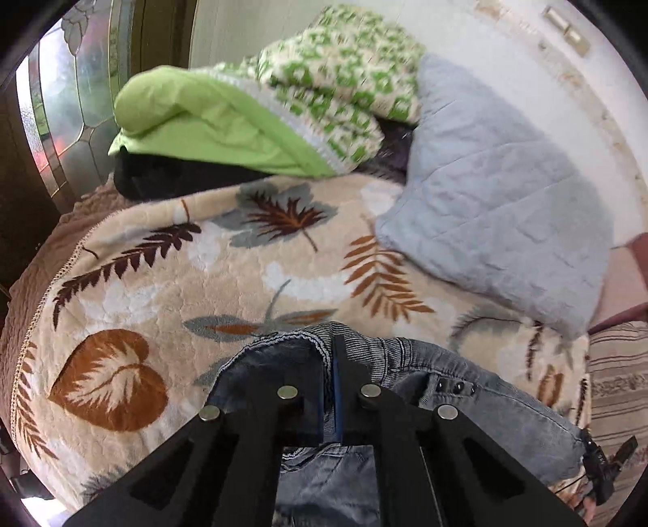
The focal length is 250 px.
How much distance separates the camera from the point at (345,404) (centimeters)? Roughly 6.8 centimetres
Which is the far one, the point at (506,118) or the point at (156,444)? The point at (506,118)
The point at (266,68) — depth (centimeters)? Roughly 25.2 centimetres
